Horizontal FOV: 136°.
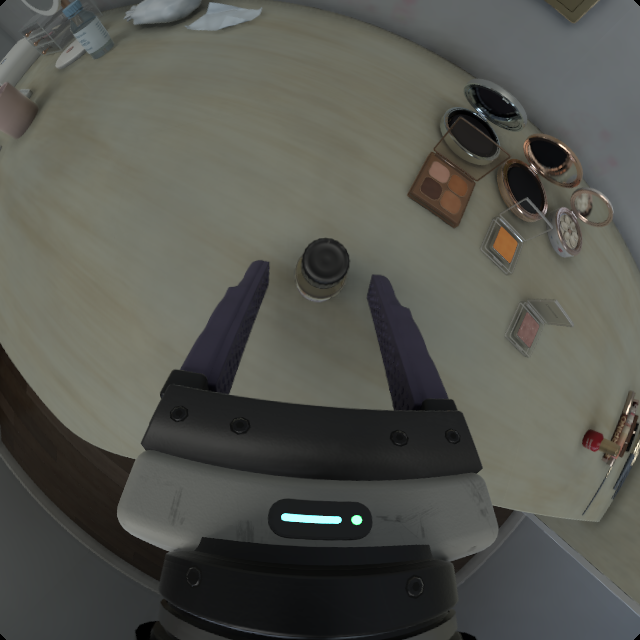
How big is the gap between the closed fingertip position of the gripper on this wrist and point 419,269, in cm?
9.4

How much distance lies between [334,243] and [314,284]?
0.074 feet

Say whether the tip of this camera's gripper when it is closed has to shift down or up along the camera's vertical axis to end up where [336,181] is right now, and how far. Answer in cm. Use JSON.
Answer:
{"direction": "up", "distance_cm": 8.9}

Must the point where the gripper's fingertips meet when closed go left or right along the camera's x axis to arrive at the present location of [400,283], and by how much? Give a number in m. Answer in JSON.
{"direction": "right", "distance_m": 0.065}

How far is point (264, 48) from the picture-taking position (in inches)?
7.59

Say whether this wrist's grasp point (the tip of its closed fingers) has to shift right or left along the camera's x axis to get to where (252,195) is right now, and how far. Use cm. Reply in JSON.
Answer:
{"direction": "left", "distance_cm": 5.5}

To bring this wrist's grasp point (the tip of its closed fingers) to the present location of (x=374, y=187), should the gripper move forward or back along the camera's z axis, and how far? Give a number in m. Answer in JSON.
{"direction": "forward", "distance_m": 0.039}

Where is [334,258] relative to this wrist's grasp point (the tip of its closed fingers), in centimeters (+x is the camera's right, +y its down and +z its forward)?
(0.7, -0.3, -4.5)

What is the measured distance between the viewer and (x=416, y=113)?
205 mm

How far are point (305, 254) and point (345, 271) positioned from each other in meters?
0.02

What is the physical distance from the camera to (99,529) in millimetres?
926

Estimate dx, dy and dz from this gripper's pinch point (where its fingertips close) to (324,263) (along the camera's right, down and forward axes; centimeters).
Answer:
(0.2, 0.0, -4.5)

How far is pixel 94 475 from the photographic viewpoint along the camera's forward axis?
923mm

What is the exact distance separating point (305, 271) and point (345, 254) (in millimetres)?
20

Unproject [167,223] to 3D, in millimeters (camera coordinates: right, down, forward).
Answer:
(-131, -83, 196)

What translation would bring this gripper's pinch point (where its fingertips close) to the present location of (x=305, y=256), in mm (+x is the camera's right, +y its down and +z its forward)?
(-6, -4, -46)

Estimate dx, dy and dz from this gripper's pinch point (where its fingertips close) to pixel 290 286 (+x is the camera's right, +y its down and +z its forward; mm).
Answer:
(-22, 0, 37)

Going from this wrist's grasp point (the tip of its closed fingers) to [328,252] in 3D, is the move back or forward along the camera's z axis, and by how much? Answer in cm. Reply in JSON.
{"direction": "back", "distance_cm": 4.5}

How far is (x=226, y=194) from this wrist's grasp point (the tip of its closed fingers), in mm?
115

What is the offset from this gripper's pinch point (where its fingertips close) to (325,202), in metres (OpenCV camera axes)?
(0.005, -0.069, 0.037)
